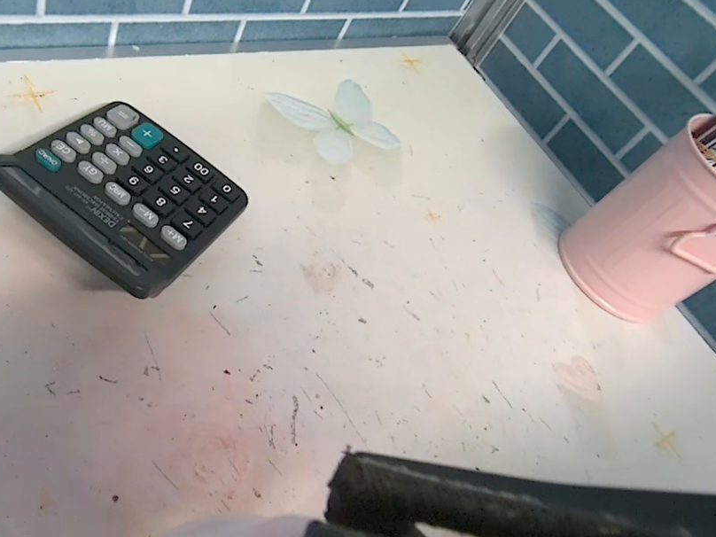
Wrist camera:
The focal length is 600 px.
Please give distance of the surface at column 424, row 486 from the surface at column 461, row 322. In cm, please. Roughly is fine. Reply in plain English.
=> Between the surface at column 424, row 486 and the surface at column 461, row 322, the distance is 32 cm.
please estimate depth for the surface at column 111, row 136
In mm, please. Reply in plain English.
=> Along the camera's viewing axis, the surface at column 111, row 136 is 348 mm out.
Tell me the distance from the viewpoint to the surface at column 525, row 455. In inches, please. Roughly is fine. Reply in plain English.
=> The distance between the lens and the surface at column 525, row 455 is 16 in.
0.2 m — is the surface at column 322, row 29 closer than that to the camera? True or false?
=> False
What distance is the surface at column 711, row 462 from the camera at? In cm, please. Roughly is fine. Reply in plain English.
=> Seen from the camera, the surface at column 711, row 462 lies at a depth of 49 cm.
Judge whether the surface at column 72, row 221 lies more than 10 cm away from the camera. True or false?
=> True
